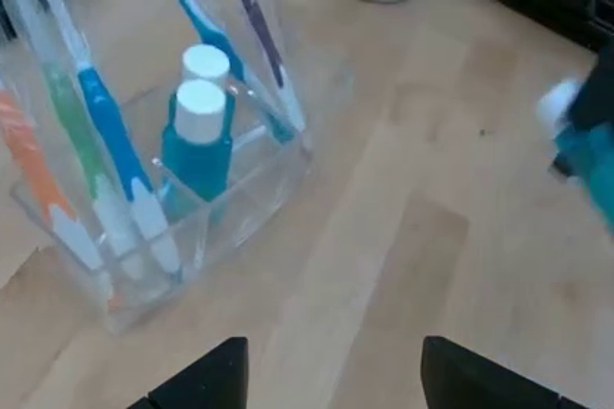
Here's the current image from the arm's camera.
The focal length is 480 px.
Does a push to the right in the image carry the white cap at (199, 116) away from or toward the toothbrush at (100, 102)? away from
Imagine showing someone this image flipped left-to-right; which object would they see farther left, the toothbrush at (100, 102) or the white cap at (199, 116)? the white cap
